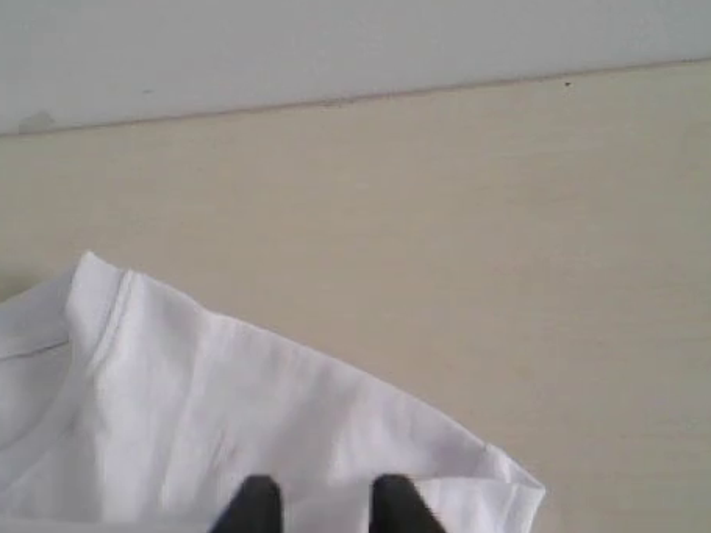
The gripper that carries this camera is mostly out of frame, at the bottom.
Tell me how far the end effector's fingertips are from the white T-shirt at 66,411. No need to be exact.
17cm.

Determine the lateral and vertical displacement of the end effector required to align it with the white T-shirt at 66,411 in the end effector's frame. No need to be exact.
9cm left, 5cm down.

